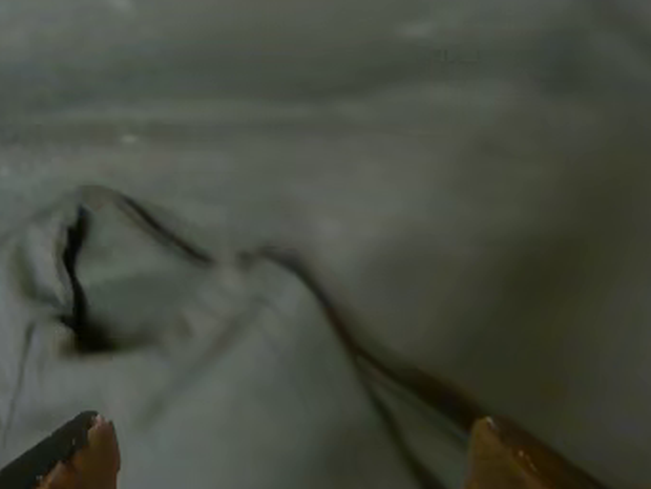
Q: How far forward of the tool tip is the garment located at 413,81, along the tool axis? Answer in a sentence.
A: The fingertips would come level with the garment located at 413,81 after a forward move of 9.4 centimetres.
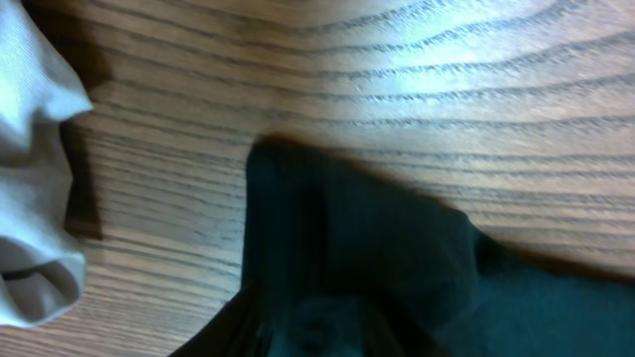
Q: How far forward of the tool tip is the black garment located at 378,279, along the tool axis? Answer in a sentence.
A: The fingertips would come level with the black garment located at 378,279 after a forward move of 2.5 centimetres.
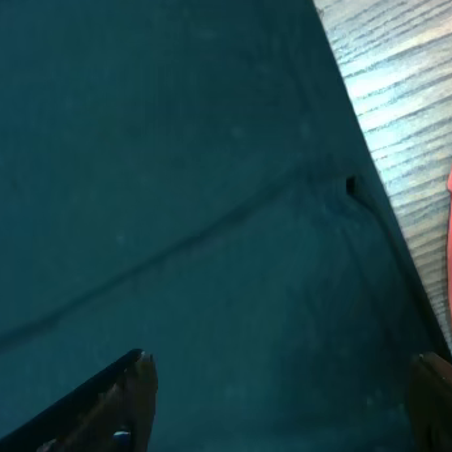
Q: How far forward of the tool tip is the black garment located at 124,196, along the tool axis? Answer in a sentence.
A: The fingertips would come level with the black garment located at 124,196 after a forward move of 14.0 centimetres.
